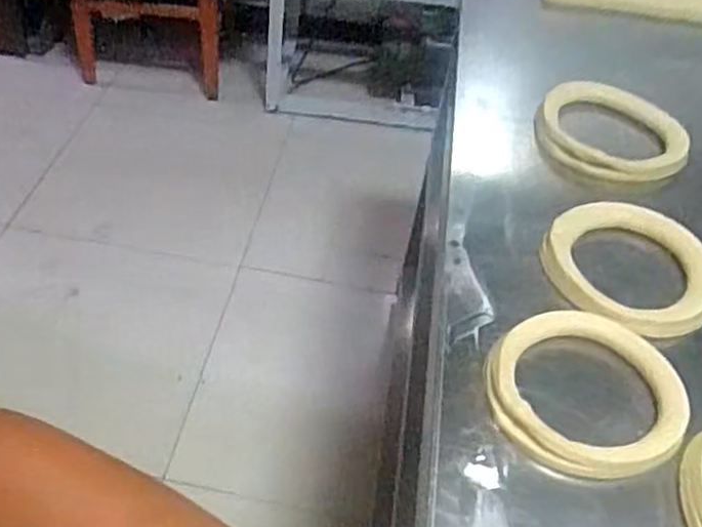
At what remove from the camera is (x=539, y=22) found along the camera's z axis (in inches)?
42.73

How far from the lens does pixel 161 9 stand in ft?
7.467

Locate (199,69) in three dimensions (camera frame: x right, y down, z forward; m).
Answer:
(-0.506, -0.632, 2.391)

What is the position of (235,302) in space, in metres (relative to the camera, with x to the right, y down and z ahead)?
(-0.261, 0.089, 1.579)

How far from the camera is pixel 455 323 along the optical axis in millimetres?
562

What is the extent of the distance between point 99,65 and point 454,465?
230.9 centimetres

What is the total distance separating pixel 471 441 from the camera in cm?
48.2

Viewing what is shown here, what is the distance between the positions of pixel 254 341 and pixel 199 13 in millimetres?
1256

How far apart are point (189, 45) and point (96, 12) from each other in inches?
11.83

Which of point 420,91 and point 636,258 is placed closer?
point 636,258

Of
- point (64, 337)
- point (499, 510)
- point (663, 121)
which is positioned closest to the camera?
point (499, 510)

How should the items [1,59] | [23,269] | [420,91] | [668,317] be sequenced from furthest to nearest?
[1,59], [420,91], [23,269], [668,317]

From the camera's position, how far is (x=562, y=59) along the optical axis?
3.469ft

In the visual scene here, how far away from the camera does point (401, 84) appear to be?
91.08 inches

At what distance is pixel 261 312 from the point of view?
1572 millimetres

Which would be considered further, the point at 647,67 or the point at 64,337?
the point at 64,337

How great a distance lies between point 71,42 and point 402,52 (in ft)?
3.595

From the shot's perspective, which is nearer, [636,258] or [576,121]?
[636,258]

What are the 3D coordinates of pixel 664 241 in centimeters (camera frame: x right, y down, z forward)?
(26.4, -1.6, 64.8)

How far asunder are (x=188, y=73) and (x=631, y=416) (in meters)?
2.151

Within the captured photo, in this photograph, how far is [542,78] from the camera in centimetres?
105.8

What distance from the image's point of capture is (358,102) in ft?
7.759

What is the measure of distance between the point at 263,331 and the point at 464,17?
76.2cm
